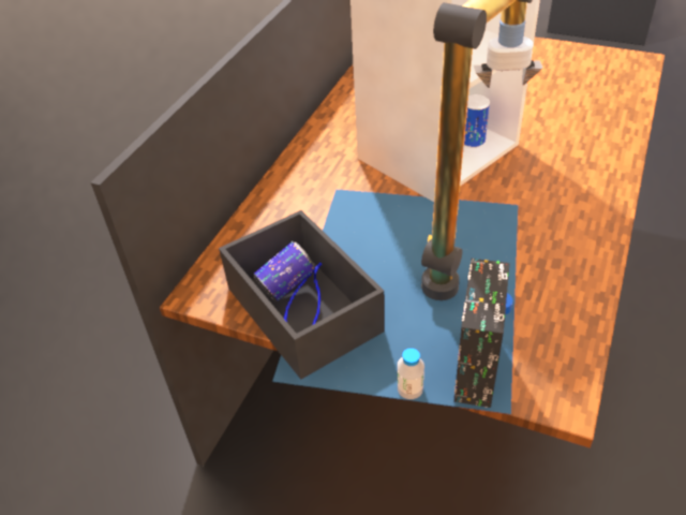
- the depth at the box at 481,332? No need to be exact. Tell me briefly.
- Roughly 1.1 m.
- Between the can at 284,271 and the box at 481,332, what's the distance? No need to be exact. Tell me briefly.
- approx 0.5 m
- Point 240,325 from the bottle at 411,374, distance? No need to be exact. Tell me briefly.
- Close to 0.4 m.
- From where this photo was taken, how far away is the bottle at 411,374? No need to be exact. Tell me briefly.
- The bottle at 411,374 sits about 1.2 m away.
- Need the closer of point 212,436 and the can at 284,271 to the camera. Tell me briefly.
- Pretty sure it's the can at 284,271.
- Give the depth of point 98,367 relative to the camera. No need to be exact. Tell me briefly.
- 2.2 m from the camera.
